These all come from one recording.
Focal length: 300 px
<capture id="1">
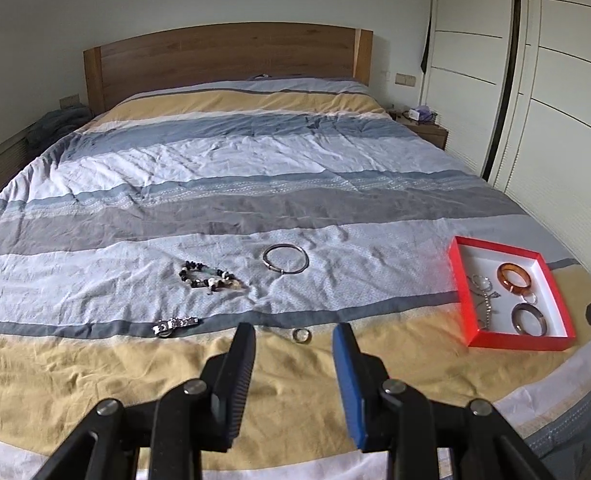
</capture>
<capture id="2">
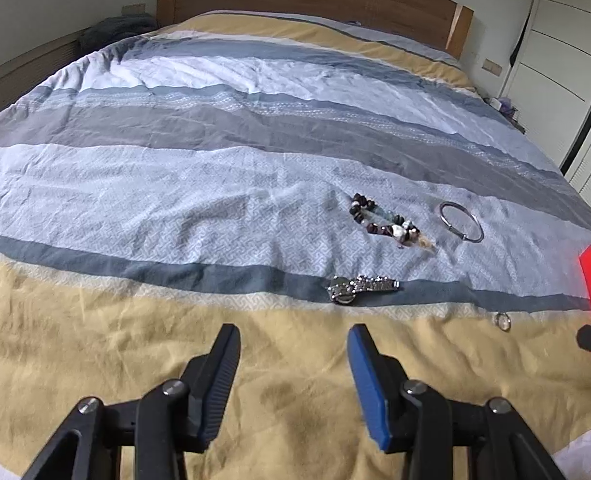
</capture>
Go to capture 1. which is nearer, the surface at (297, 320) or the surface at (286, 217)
The surface at (297, 320)
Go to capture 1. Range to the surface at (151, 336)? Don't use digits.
Three hundred twenty-five millimetres
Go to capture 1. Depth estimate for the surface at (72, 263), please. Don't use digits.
Four hundred fourteen millimetres
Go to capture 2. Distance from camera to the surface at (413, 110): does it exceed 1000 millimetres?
No
